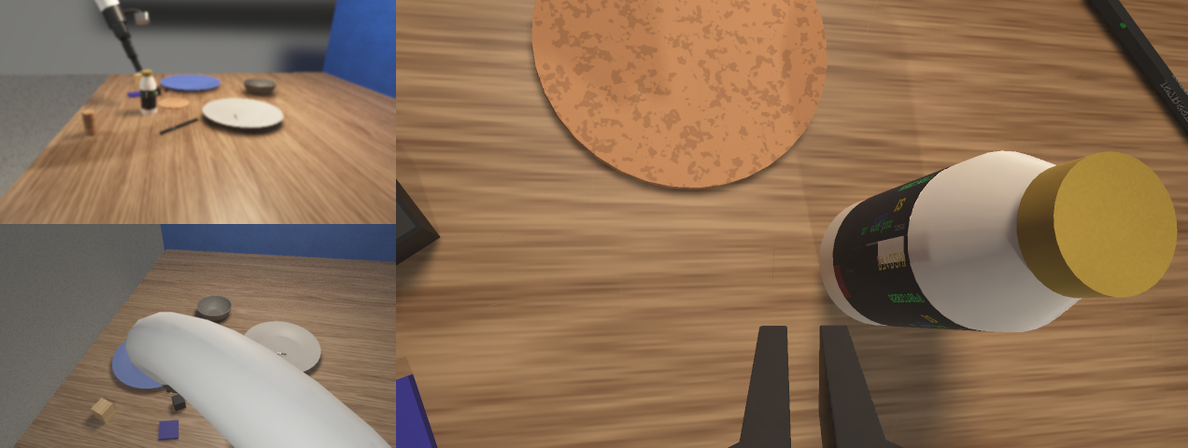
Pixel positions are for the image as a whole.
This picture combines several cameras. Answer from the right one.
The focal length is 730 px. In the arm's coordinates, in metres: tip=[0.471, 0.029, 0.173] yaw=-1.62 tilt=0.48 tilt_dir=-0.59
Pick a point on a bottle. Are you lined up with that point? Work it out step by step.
Bottle: pixel (1000, 243)
Where the gripper would land: (708, 344)
Offset right in the picture ≈ 0.049 m
Offset up in the picture ≈ 0.026 m
Picture right, in the arm's axes = (cos(yaw), sin(yaw)) = (cos(-1.62), sin(-1.62)) = (-0.049, -0.999)
Picture up, in the arm's axes = (-sin(yaw), cos(yaw)) = (0.999, -0.049)
Move = offset right × picture right + offset up × picture up = 0.049 × (-0.049, -0.999) + 0.026 × (0.999, -0.049) = (0.024, -0.050) m
Target = tip + move = (0.471, 0.029) + (0.024, -0.050) = (0.495, -0.021) m
Distance to move = √(0.024² + (-0.050)²) = 0.055 m
Lined up (within 0.02 m)? 0.055 ≥ 0.02, so no
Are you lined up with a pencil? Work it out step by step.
Pencil: pixel (1144, 58)
Where the gripper would land: (708, 344)
Offset right in the picture ≈ 0.181 m
Offset up in the picture ≈ 0.113 m
Picture right, in the arm's axes = (cos(yaw), sin(yaw)) = (cos(-1.62), sin(-1.62)) = (-0.049, -0.999)
Picture up, in the arm's axes = (-sin(yaw), cos(yaw)) = (0.999, -0.049)
Move = offset right × picture right + offset up × picture up = 0.181 × (-0.049, -0.999) + 0.113 × (0.999, -0.049) = (0.104, -0.186) m
Target = tip + move = (0.471, 0.029) + (0.104, -0.186) = (0.575, -0.157) m
Distance to move = √(0.104² + (-0.186)²) = 0.213 m
Lined up (within 0.02 m)? 0.213 ≥ 0.02, so no
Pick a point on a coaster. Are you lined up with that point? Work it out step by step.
Coaster: pixel (682, 82)
Where the gripper would land: (708, 344)
Offset right in the picture ≈ -0.009 m
Offset up in the picture ≈ 0.090 m
Picture right, in the arm's axes = (cos(yaw), sin(yaw)) = (cos(-1.62), sin(-1.62)) = (-0.049, -0.999)
Picture up, in the arm's axes = (-sin(yaw), cos(yaw)) = (0.999, -0.049)
Move = offset right × picture right + offset up × picture up = -0.009 × (-0.049, -0.999) + 0.090 × (0.999, -0.049) = (0.090, 0.005) m
Target = tip + move = (0.471, 0.029) + (0.090, 0.005) = (0.561, 0.034) m
Distance to move = √(0.090² + 0.005²) = 0.090 m
Lined up (within 0.02 m)? 0.090 ≥ 0.02, so no
